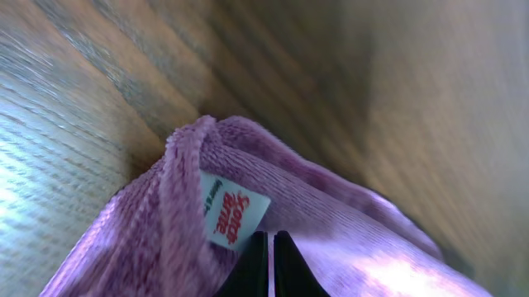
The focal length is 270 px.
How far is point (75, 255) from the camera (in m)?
0.091
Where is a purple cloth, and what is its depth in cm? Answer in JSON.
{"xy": [144, 254], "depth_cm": 9.1}
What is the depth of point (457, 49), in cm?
17.2
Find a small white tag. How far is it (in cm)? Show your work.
Location: (235, 206)
Opposite edges: (211, 240), (236, 184)
Size in pixels = sqrt((236 - 211)**2 + (240 - 184)**2) = 61 px
Real size ~ 2.3 cm
Depth = focal length * real size / size in pixels = 270 * 2.3 / 61 = 10.2 cm
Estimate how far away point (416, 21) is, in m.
0.150
